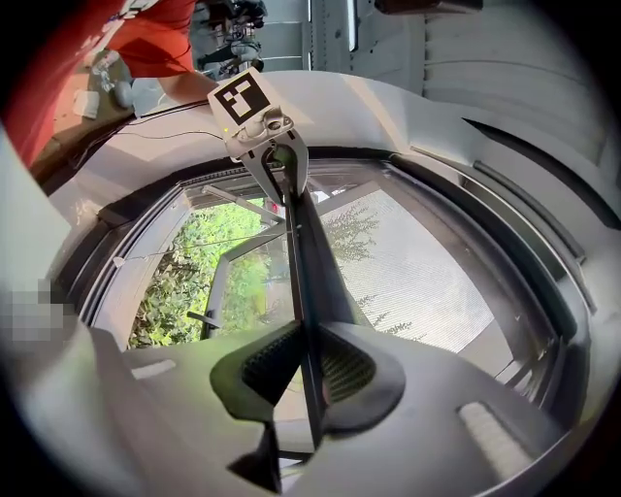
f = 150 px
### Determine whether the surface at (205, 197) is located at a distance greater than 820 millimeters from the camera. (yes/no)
no

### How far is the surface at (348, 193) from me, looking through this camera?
512 millimeters

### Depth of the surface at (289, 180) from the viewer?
230 millimeters

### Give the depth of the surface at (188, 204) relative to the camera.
456 millimeters

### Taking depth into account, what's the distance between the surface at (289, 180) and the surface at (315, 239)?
142 millimeters

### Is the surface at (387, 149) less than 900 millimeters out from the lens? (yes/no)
yes

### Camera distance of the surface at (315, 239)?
144 millimeters

